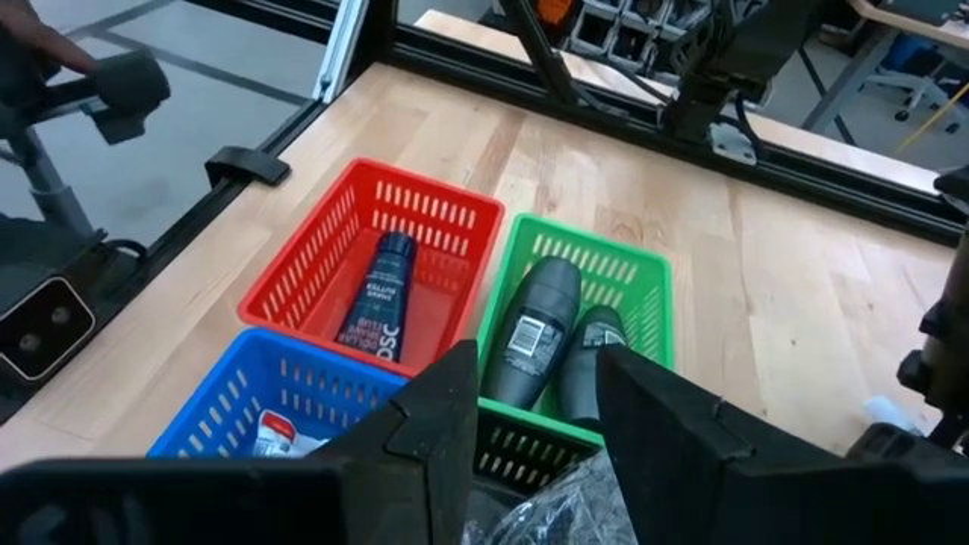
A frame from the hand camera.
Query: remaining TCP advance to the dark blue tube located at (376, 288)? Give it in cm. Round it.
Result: Approximately 19cm
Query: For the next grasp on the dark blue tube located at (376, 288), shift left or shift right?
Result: Left
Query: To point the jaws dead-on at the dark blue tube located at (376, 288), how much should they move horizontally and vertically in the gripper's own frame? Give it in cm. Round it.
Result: 8cm to the left, 6cm down
